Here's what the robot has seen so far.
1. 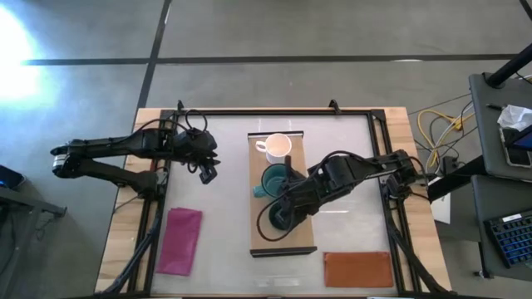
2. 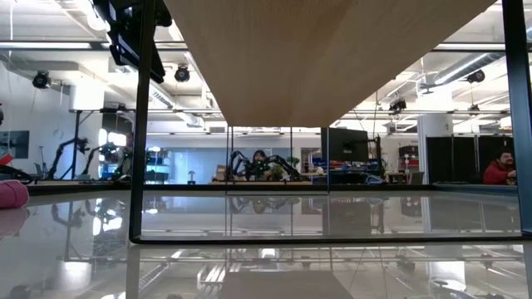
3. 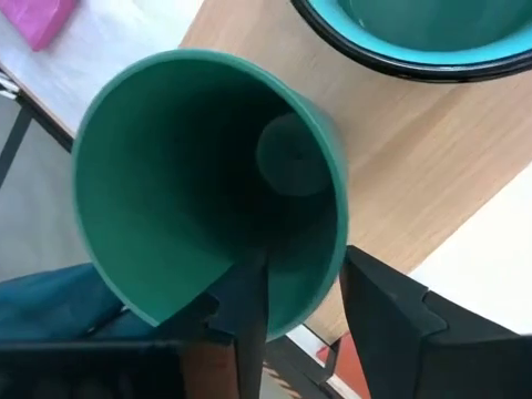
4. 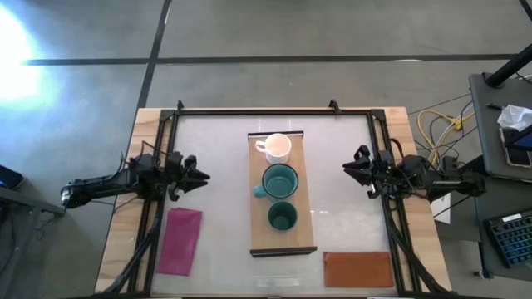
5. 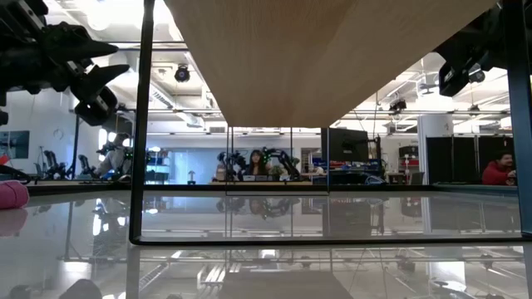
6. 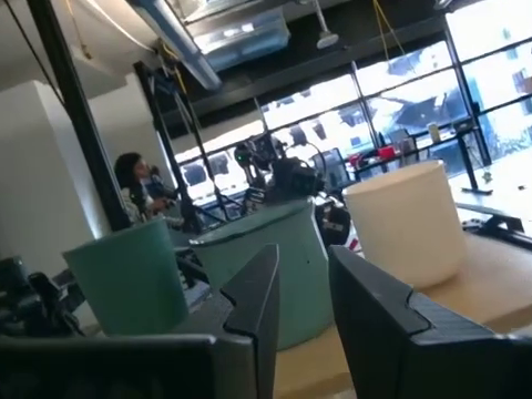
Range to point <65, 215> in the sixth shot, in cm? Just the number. 374.0
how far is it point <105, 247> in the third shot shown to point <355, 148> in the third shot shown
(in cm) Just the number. 14.2
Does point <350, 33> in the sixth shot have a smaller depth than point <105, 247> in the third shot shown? no
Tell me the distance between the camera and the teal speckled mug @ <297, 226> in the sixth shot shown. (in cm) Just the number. 26.0
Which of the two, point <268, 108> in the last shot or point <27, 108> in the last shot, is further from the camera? point <268, 108> in the last shot
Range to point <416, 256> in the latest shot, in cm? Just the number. 27.1
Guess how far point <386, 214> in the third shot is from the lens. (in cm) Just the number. 20.9
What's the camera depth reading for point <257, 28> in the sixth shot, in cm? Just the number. 435.6
